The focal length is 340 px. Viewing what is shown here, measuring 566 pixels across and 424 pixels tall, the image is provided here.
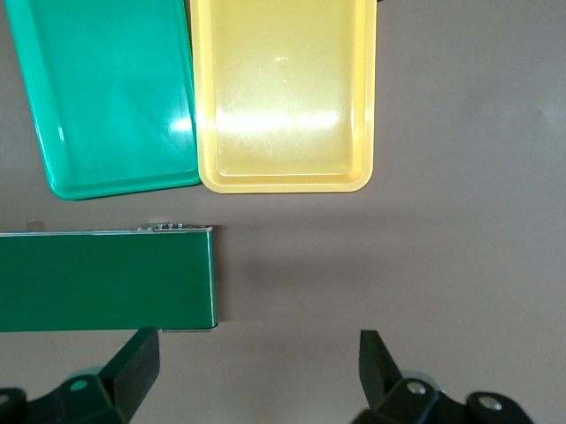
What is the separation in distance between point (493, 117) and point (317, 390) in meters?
0.549

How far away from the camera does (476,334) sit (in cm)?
59.3

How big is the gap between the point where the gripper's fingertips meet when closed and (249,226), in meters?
0.404

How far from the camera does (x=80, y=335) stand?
59.5 cm

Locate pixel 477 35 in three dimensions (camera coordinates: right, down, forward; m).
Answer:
(0.292, -0.271, 0.515)

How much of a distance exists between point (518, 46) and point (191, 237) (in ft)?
1.877

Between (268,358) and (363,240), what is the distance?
0.872ft

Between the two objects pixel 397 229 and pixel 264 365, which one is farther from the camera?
pixel 264 365

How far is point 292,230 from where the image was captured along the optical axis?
1.851 ft

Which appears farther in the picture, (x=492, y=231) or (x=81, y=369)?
(x=81, y=369)

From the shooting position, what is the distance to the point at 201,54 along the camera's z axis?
0.495 metres

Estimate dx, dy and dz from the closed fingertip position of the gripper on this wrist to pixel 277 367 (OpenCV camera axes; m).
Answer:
(-0.003, 0.213, 0.440)

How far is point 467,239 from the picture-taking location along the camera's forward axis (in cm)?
56.6

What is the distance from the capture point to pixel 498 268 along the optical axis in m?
0.574

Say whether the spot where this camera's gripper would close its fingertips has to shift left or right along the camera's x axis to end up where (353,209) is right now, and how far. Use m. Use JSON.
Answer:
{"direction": "right", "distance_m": 0.122}

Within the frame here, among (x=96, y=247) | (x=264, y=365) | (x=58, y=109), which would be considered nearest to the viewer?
(x=96, y=247)

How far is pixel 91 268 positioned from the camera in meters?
0.502

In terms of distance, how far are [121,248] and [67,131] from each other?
215 millimetres

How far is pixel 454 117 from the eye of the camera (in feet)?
1.754

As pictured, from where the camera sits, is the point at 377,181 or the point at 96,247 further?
the point at 377,181

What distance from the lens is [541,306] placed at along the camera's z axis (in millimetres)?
585

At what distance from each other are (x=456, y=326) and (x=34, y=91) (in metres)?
0.779

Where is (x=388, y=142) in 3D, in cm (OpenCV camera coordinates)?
(16.4, -11.2, 54.1)

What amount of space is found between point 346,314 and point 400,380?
494 millimetres

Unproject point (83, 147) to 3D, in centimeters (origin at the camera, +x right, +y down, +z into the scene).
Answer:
(-32.2, -10.6, 54.3)

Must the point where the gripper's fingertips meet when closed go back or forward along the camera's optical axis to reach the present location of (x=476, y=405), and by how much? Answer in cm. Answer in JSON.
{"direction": "back", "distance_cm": 6.9}

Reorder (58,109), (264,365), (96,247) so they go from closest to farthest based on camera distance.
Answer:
(96,247) < (58,109) < (264,365)
